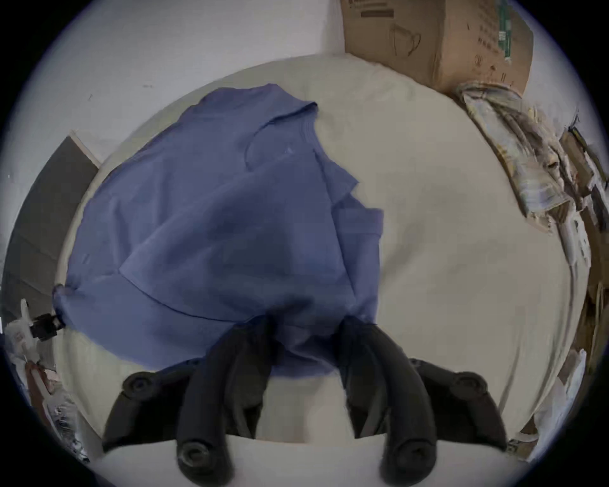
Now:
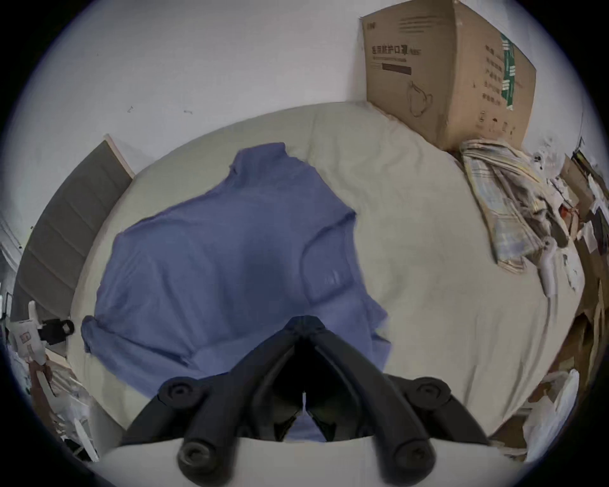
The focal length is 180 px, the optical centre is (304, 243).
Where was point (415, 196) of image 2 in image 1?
[413, 124]
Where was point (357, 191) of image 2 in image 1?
[335, 118]
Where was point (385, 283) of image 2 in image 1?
[390, 233]
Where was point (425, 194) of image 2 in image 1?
[426, 124]
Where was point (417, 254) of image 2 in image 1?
[432, 190]
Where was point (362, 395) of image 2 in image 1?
on the gripper
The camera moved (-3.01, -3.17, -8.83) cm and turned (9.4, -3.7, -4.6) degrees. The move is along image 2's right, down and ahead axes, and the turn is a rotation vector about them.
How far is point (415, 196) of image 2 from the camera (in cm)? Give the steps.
Match in image 1: (413, 124)
Lens distortion: too large to triangulate
Depth ≈ 27.9 cm
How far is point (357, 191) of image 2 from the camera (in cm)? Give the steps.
Match in image 1: (335, 118)
Lens distortion: too large to triangulate
Depth ≈ 30.2 cm
